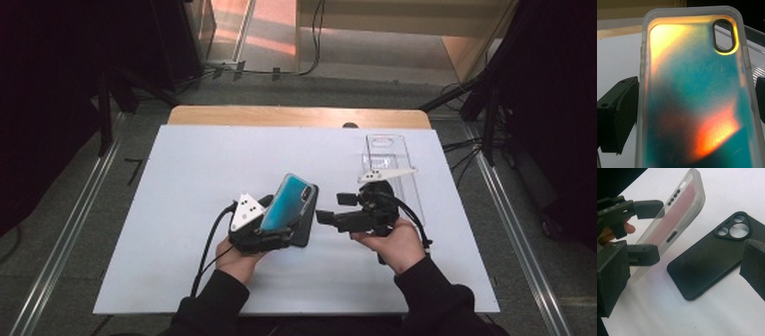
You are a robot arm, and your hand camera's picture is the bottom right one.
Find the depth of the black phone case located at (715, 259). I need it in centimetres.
roughly 23.2 centimetres

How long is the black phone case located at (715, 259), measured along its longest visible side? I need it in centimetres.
roughly 16.0 centimetres

